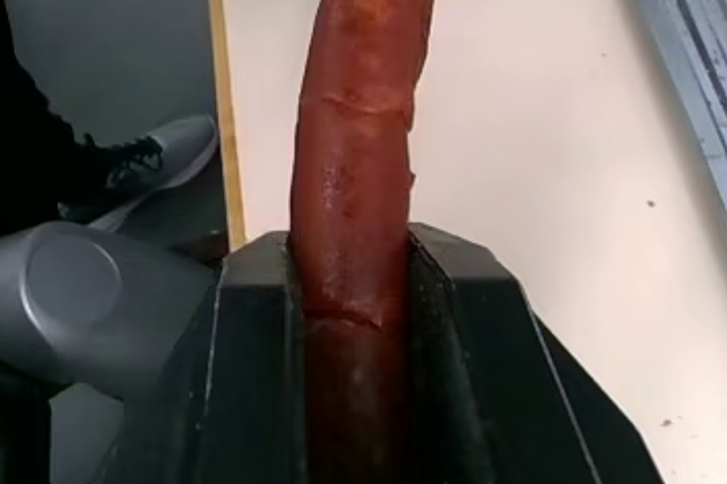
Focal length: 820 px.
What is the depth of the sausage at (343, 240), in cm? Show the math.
Actual size: about 1.2 cm
Endpoints: (292, 240), (407, 242)
Size in the image = sqrt((407 - 292)^2 + (242 - 240)^2) = 115 px
Distance from the camera = focal length * actual size / size in the image = 820 * 1.2 / 115 = 8.6 cm
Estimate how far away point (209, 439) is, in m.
0.060
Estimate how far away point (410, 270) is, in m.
0.087
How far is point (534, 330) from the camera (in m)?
0.070
